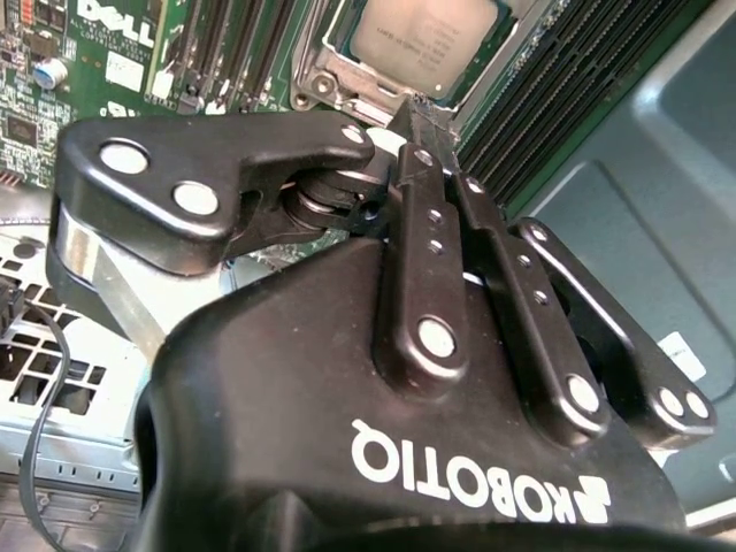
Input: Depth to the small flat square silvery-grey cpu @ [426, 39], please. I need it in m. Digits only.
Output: 0.165
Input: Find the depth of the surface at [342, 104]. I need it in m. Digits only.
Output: 0.183
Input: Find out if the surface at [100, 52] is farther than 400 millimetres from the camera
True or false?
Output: False
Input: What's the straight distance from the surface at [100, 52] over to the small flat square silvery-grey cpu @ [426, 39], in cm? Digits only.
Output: 12.3
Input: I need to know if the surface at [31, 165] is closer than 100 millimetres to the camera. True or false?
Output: False
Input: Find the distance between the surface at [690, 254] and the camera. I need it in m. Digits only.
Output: 0.145
